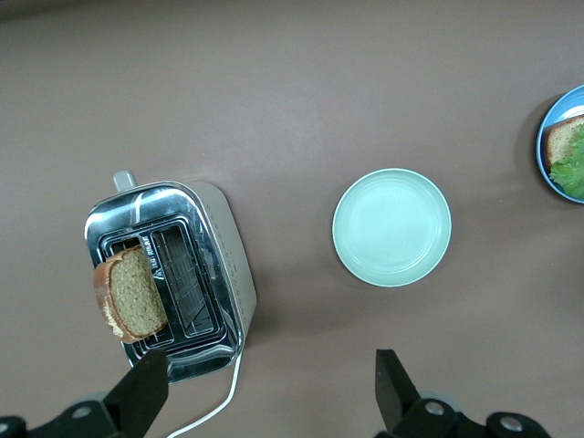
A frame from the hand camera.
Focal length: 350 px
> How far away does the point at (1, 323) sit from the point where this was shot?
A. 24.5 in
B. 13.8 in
A. 24.5 in
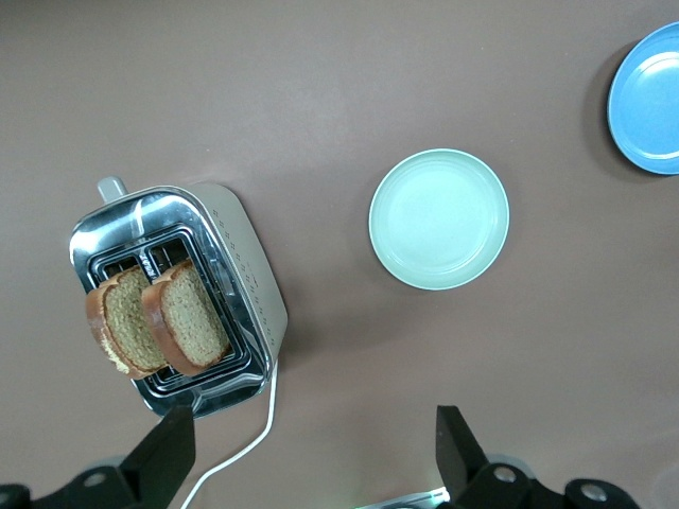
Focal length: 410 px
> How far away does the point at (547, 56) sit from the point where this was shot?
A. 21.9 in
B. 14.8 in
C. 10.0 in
A. 21.9 in
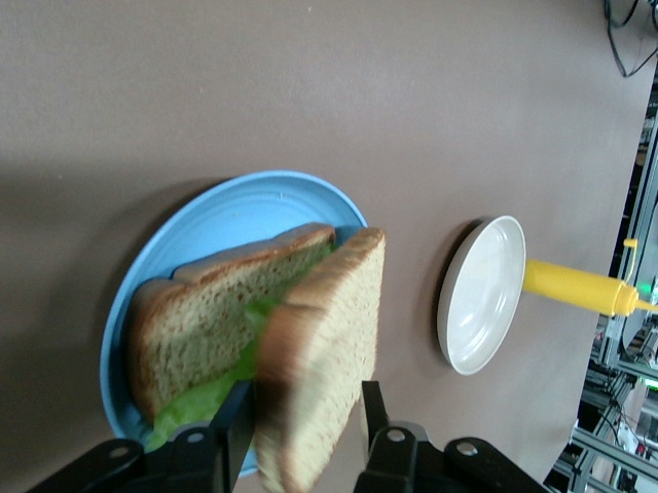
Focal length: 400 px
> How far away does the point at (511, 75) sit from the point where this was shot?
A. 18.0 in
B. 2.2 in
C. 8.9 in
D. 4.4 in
A. 18.0 in
